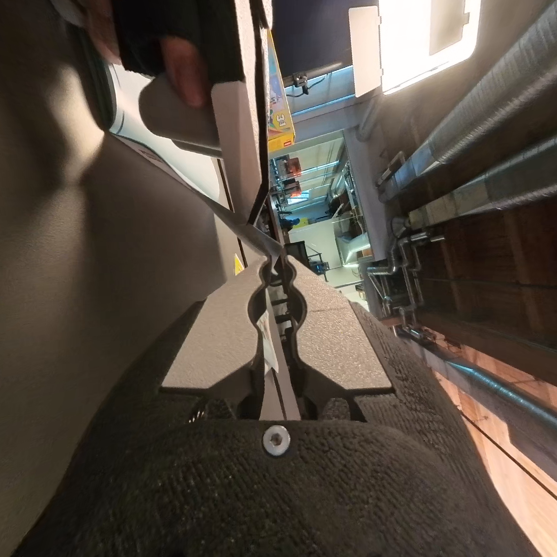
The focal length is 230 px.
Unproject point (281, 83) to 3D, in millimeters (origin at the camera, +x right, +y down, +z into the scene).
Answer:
(5, -353, 423)

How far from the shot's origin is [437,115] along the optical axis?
3.29 meters

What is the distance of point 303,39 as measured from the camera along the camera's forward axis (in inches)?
62.11

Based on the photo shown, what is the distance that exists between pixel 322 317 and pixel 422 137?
4.83m

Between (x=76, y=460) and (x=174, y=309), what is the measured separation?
12.1 cm

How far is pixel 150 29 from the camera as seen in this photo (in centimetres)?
9.2

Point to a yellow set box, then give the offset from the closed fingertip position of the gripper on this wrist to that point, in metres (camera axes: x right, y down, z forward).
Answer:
(278, 99), offset (0.001, -0.313, 0.273)

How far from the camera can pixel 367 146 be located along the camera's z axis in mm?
4968

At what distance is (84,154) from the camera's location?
121 mm

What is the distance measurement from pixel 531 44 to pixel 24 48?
9.256 feet

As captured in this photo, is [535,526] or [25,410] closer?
[25,410]

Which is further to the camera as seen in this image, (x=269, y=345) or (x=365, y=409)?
(x=269, y=345)

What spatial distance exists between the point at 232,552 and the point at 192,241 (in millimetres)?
216

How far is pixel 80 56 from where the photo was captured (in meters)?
0.14

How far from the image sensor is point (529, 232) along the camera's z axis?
2474 mm

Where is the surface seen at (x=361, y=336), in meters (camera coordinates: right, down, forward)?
(0.029, 0.020, 0.080)

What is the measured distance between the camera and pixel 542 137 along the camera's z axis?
2.27 m

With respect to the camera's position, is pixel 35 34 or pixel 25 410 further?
pixel 35 34
